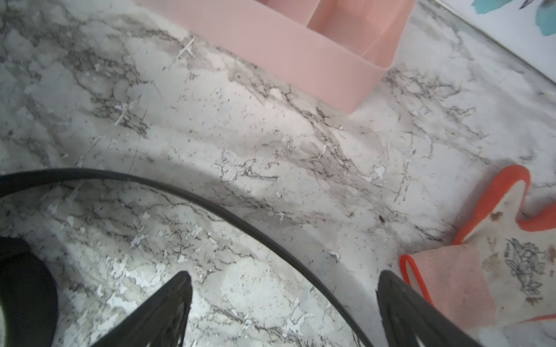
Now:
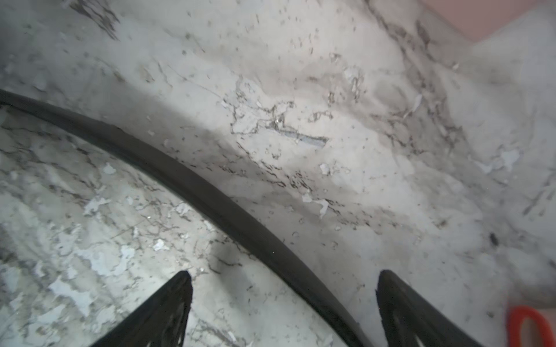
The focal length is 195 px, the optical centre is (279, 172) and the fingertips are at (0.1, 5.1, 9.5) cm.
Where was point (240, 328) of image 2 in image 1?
[239, 305]
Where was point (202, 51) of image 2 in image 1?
[200, 138]
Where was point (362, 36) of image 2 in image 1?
[288, 119]
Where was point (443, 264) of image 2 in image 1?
[357, 239]
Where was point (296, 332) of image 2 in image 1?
[275, 301]
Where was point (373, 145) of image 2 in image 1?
[304, 176]
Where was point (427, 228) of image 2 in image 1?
[343, 218]
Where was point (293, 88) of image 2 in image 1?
[254, 151]
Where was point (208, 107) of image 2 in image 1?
[206, 169]
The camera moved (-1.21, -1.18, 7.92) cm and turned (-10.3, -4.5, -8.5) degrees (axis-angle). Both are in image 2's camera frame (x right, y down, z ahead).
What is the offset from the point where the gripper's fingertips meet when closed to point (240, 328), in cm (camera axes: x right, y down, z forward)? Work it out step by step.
Same point in image 1: (239, 305)
Lens distortion: small
Without the rotation = (239, 305) rotated by (10.3, 4.5, 8.5) degrees = (243, 252)
Parallax in y = 252 - 328 = -76 px
Pixels from centre = 252 - 172 = 80 px
Depth = (focal length · move down - pixels from centre · move ahead) / parallax = (195 · (-1.18) - 80 · 7.92) / (-76) = (-230.1 - 633.6) / (-76) = -863.7 / (-76) = 11.4 cm
Right of the camera ≈ -2.3 cm
Down from the camera ≈ 8.6 cm
Offset = (right, down, depth) - fingertips = (-2.3, 8.6, 11.4) - (0.1, 5.1, 9.5) = (-2.4, 3.5, 1.9) cm
Between the fingers? no
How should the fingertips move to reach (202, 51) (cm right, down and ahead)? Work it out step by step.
Same point in image 1: (200, 138)
Lens distortion: small, but non-square pixels can throw off triangulation
Depth by eye ≈ 11.2 cm
Right of the camera ≈ -4.4 cm
Down from the camera ≈ -6.5 cm
Offset = (right, down, depth) - fingertips = (-4.4, -6.5, 11.2) - (0.1, 5.1, 9.5) = (-4.5, -11.6, 1.7) cm
Between the fingers? no
